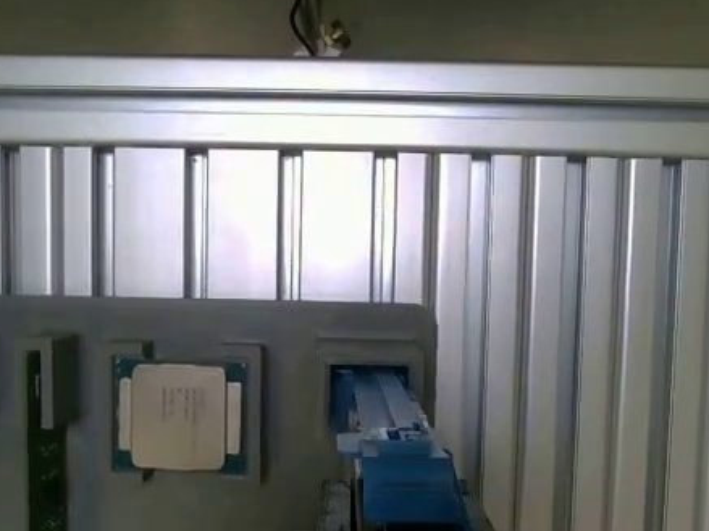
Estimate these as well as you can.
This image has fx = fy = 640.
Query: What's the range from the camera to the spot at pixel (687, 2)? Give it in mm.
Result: 1087 mm, roughly.
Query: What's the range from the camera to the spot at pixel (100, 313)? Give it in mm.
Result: 261 mm, roughly.
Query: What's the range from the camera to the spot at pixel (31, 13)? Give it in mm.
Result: 1088 mm, roughly.
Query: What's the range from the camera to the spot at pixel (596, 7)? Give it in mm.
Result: 1084 mm, roughly.
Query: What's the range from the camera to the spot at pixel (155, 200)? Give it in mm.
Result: 267 mm, roughly.
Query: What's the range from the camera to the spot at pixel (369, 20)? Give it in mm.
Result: 1083 mm, roughly.
